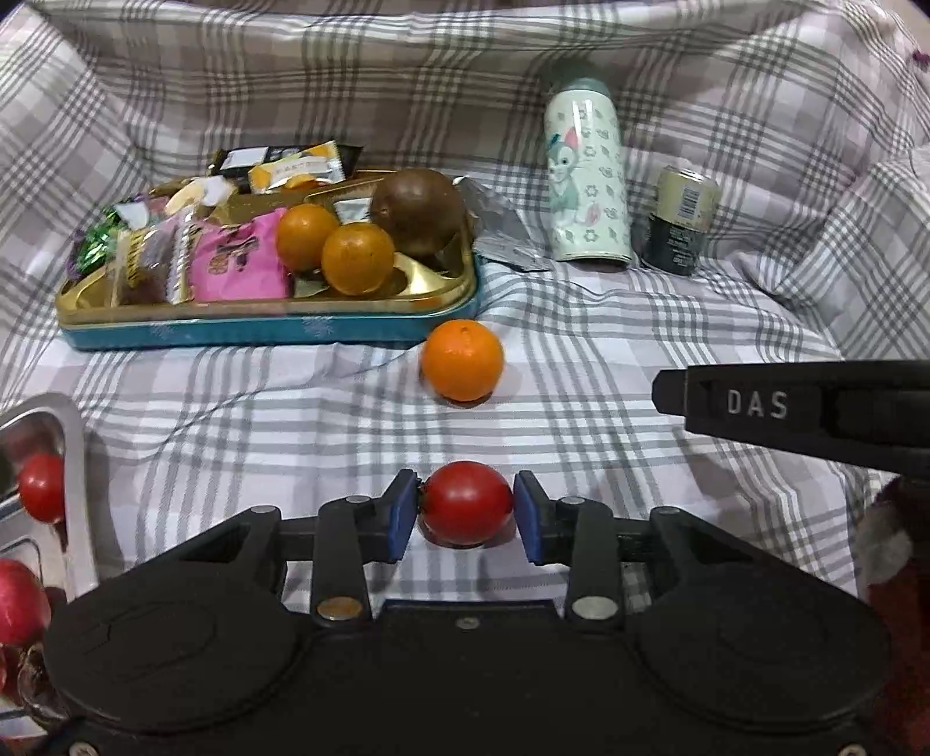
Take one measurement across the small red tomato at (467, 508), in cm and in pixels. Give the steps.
Physical size ≈ 3.1 cm
Endpoints: (467, 460), (467, 548)
Apparent size = 548 - 460 = 88 px
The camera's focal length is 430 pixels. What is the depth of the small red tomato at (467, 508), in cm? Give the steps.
Distance = focal length · physical size / apparent size = 430 · 3.1 / 88 = 15.1 cm
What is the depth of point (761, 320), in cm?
28.0
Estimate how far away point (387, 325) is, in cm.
22.4
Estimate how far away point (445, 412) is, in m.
0.212
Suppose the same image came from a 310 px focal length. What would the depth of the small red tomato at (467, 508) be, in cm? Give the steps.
Distance = focal length · physical size / apparent size = 310 · 3.1 / 88 = 10.9 cm
